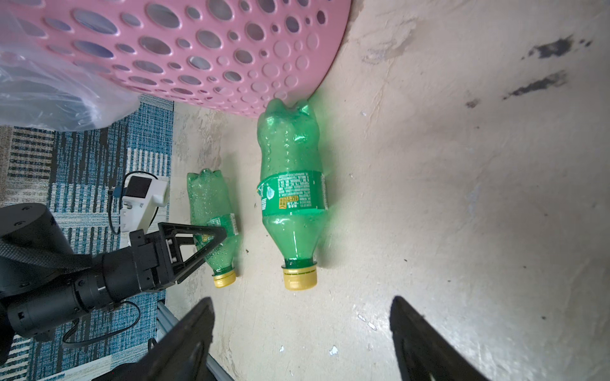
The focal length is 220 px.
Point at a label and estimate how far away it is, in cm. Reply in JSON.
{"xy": [289, 191], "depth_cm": 17.7}
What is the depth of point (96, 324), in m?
0.559
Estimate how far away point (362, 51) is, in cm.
19.9
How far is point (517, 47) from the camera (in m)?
0.126
